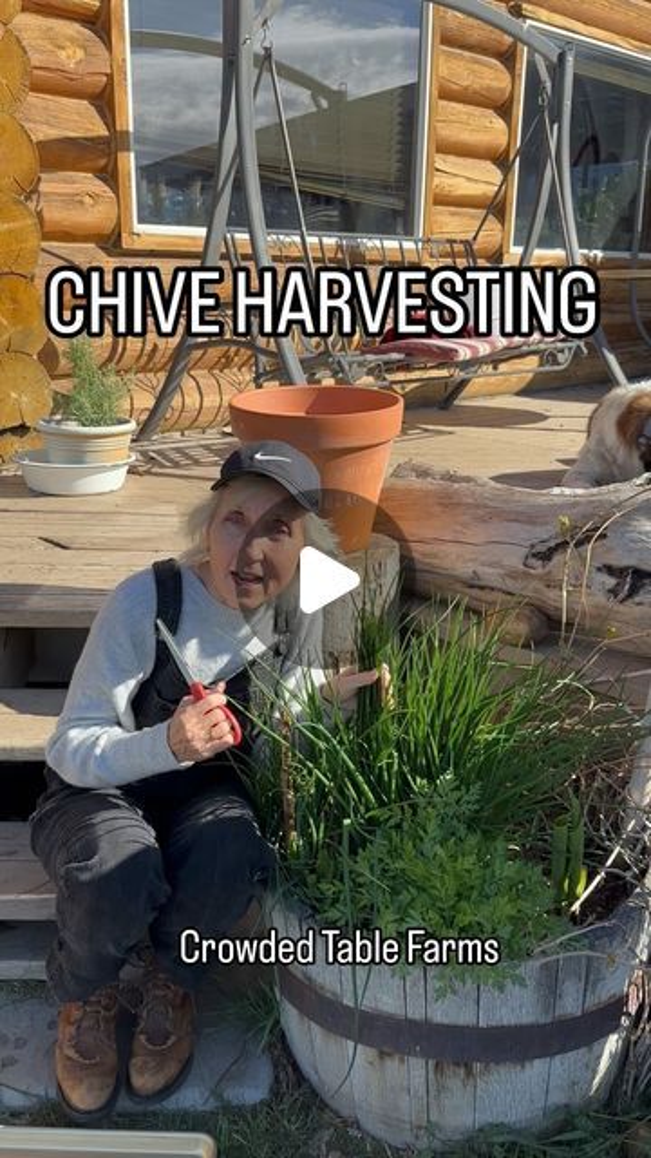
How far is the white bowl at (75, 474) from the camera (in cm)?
308.2
